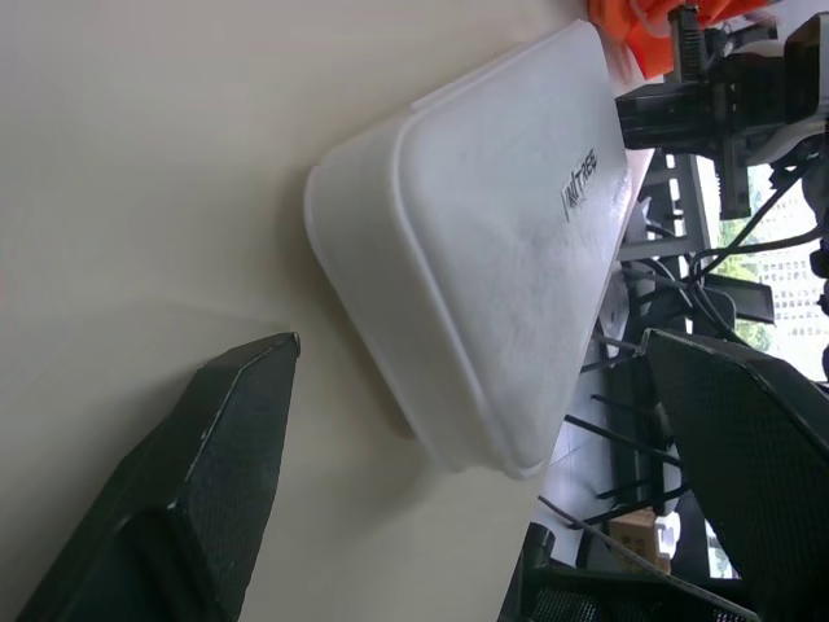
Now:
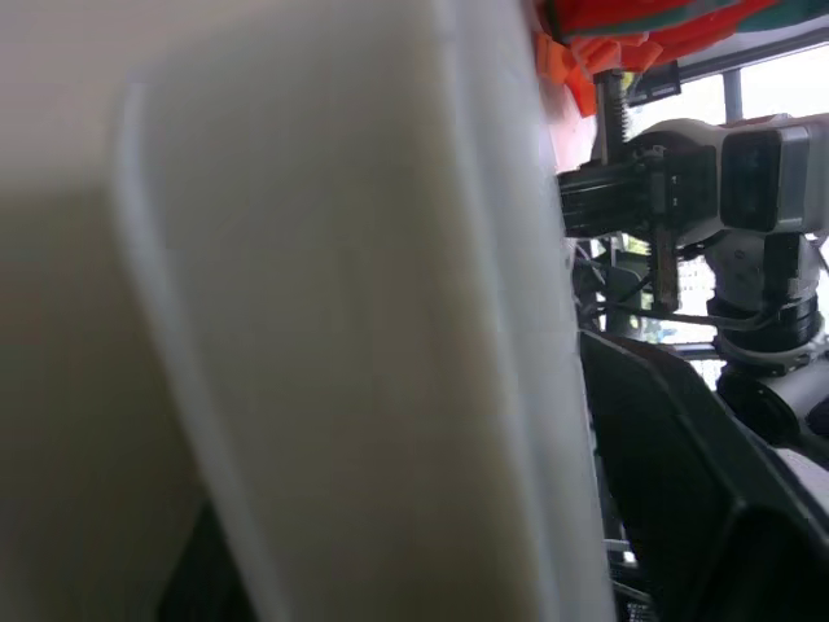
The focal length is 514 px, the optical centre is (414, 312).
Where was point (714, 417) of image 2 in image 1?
on the gripper
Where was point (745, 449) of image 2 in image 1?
on the gripper
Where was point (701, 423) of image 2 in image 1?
on the gripper
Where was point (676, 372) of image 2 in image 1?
on the gripper
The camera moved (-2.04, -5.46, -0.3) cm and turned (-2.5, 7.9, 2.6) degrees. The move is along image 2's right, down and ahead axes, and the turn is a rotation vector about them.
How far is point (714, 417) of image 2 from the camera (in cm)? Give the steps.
In image 1: it moves with the camera, so can't triangulate
Estimated depth ≈ 6.4 cm
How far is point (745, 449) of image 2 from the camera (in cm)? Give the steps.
In image 1: it moves with the camera, so can't triangulate
Estimated depth ≈ 6.0 cm
